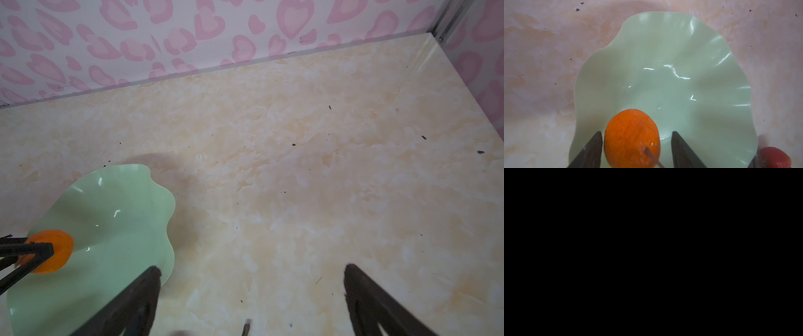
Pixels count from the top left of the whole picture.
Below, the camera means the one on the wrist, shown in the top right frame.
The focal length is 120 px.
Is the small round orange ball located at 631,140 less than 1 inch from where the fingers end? yep
